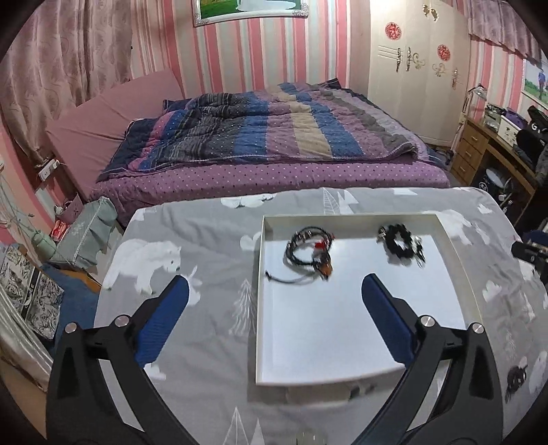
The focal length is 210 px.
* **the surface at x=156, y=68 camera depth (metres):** 1.76
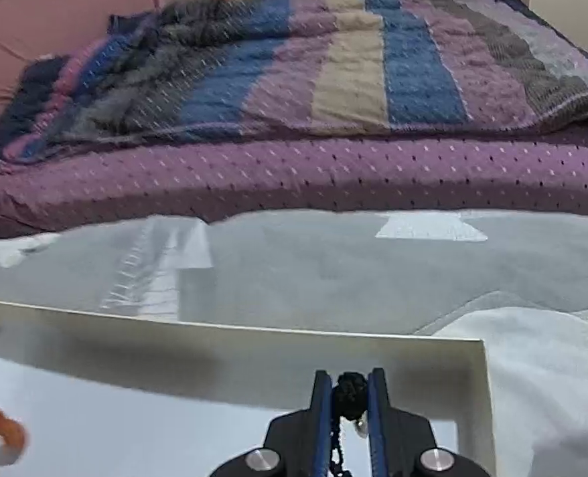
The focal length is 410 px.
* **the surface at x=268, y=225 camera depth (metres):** 0.28
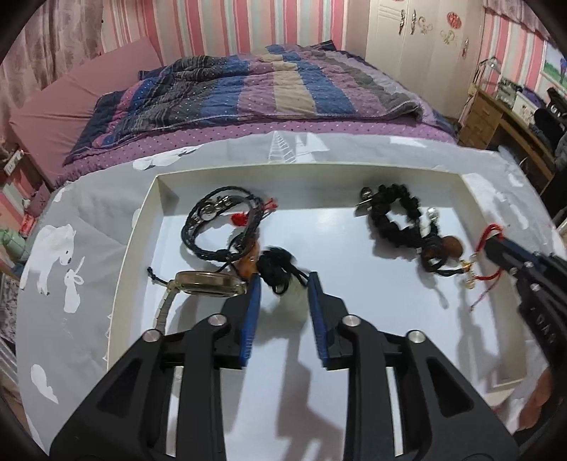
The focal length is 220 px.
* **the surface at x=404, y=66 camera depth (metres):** 1.56
